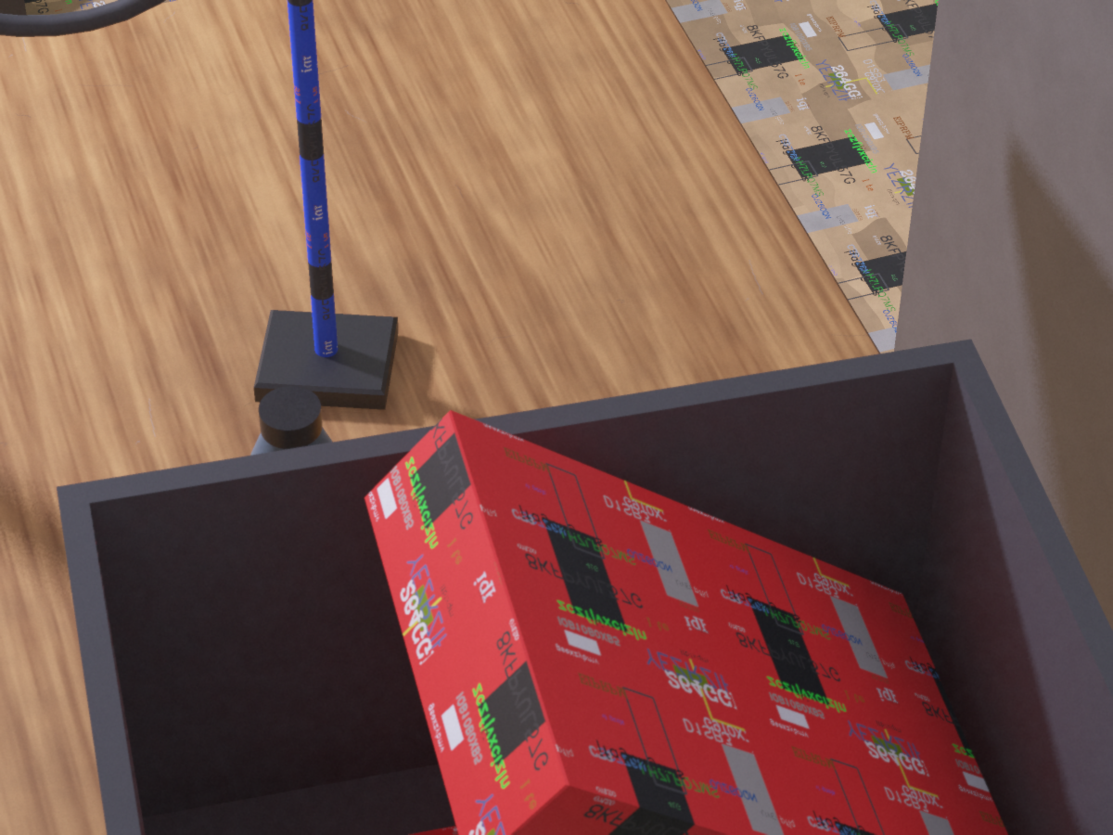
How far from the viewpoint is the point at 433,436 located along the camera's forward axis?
1106 mm

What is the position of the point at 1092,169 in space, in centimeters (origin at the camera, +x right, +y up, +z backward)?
(34.7, 16.1, -180.7)

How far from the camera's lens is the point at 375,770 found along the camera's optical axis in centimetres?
132.1

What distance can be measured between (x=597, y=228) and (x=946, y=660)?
41.1cm

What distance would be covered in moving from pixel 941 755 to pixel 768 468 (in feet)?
0.483

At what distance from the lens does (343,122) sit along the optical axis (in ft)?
5.474

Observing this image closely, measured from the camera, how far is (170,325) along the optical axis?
60.79 inches

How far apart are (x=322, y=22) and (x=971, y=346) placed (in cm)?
64.9

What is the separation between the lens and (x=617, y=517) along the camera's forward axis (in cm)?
113.8

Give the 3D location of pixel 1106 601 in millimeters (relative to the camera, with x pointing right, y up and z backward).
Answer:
(384, -128, -1943)

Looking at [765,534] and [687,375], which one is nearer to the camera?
[765,534]

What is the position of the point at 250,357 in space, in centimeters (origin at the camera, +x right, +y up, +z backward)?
(-16.7, 3.3, -152.6)

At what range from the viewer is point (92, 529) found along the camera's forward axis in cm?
114.0

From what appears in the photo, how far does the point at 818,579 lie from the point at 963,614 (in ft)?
0.256

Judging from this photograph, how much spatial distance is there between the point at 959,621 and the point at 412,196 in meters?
0.498

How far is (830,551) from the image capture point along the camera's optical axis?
1283mm

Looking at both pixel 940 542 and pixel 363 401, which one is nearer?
pixel 940 542

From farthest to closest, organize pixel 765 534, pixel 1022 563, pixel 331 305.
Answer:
pixel 331 305 → pixel 765 534 → pixel 1022 563

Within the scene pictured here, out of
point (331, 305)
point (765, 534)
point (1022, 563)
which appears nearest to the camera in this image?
point (1022, 563)

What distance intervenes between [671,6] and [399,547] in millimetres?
2112

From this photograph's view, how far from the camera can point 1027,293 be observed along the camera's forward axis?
1.953 m

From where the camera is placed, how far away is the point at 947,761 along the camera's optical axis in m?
1.190

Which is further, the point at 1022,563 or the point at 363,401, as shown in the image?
the point at 363,401
